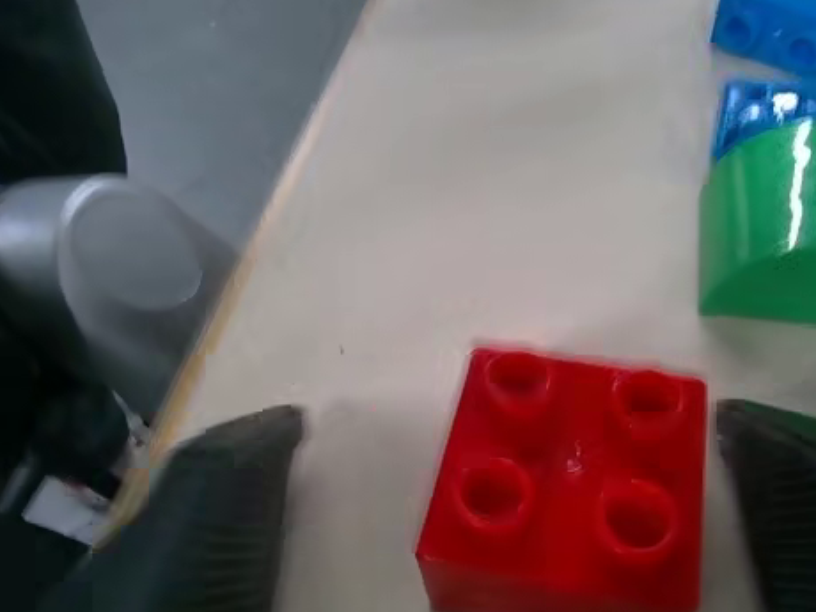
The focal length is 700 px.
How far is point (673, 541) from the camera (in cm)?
7.3
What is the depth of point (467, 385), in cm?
9.0
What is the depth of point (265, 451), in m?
0.085
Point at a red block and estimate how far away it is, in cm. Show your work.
Pixel: (568, 501)
Edge pixels: (440, 467), (700, 521)
Span in the image = sqrt((700 - 440)**2 + (521 - 467)**2) = 266 px
Actual span ~ 3.0 cm
Depth = focal length * actual span / span in the image = 700 * 3.0 / 266 = 7.9 cm
